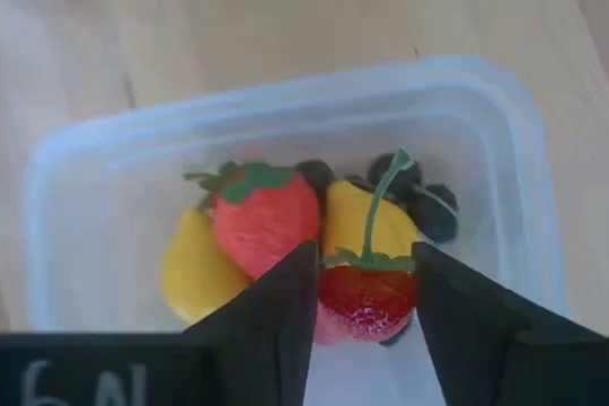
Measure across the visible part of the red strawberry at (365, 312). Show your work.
True size ≈ 2.0 cm
Edge pixels: (362, 341), (370, 270)
Size in pixels = √((370 - 362)² + (341 - 270)²) = 71 px
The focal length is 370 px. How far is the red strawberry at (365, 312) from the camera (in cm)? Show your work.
Distance from the camera = focal length · true size / size in pixels = 370 · 2.0 / 71 = 10.4 cm
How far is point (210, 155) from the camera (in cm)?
20.7
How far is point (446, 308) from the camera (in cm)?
8.1
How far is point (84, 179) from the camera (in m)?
0.227
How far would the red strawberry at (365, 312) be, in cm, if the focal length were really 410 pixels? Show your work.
Distance from the camera = focal length · true size / size in pixels = 410 · 2.0 / 71 = 11.5 cm
